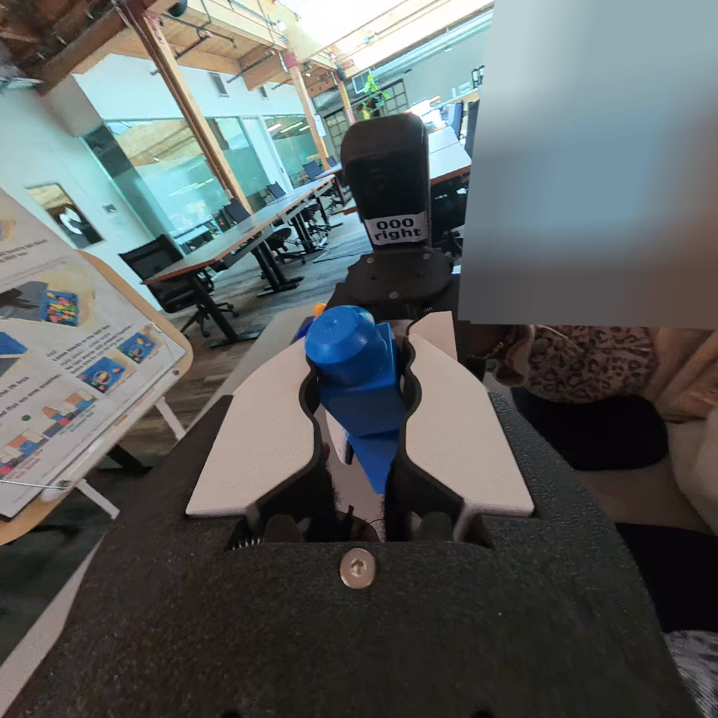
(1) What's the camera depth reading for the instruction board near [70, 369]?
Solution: 0.38 meters.
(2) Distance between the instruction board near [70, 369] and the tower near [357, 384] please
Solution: 0.45 meters.
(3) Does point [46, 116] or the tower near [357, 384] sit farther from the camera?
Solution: Point [46, 116].
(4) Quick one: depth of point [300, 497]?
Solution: 0.07 meters.
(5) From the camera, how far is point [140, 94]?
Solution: 4.56 meters.
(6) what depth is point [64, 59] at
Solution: 3.66 meters.
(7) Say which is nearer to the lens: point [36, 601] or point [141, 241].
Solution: Point [36, 601].
